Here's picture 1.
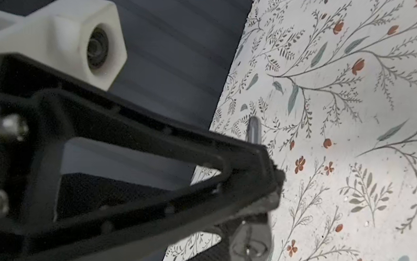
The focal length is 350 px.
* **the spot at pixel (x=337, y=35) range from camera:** 37 cm
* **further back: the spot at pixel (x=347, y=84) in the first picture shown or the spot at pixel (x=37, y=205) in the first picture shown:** the spot at pixel (x=347, y=84) in the first picture shown
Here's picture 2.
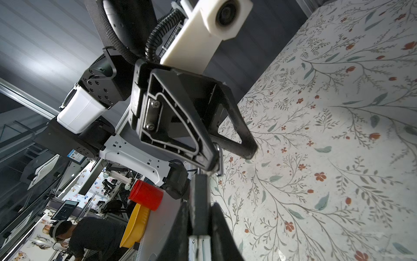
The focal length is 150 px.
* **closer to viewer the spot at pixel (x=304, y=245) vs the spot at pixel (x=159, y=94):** the spot at pixel (x=159, y=94)
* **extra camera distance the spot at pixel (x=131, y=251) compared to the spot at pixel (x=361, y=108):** 46 cm
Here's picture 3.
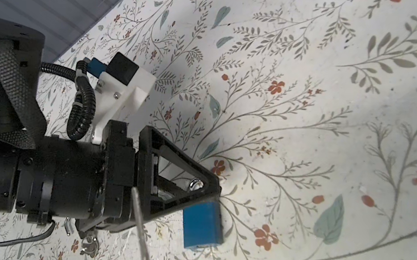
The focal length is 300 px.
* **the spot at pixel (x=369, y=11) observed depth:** 27 cm
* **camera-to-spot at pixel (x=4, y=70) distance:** 15 cm
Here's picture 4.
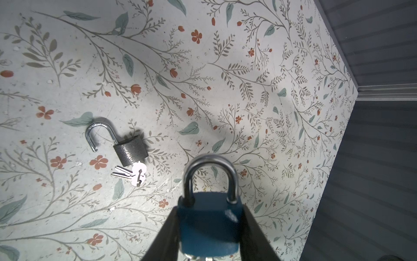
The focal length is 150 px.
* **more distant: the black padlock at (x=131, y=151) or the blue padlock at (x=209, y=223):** the black padlock
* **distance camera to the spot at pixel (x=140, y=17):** 17 cm
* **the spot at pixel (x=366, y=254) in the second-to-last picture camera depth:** 21 cm
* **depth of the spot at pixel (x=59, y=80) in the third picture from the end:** 63 cm
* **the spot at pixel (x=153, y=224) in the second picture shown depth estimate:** 70 cm
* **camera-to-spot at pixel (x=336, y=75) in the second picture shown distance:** 33 cm
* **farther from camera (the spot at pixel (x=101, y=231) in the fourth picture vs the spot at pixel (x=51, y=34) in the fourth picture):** the spot at pixel (x=101, y=231) in the fourth picture
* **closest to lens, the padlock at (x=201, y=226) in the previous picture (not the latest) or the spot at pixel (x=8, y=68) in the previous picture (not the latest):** the spot at pixel (x=8, y=68) in the previous picture (not the latest)
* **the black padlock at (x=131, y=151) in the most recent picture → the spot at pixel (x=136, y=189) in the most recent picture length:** 6 cm
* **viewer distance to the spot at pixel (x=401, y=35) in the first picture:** 28 cm
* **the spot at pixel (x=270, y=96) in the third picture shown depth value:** 30 cm
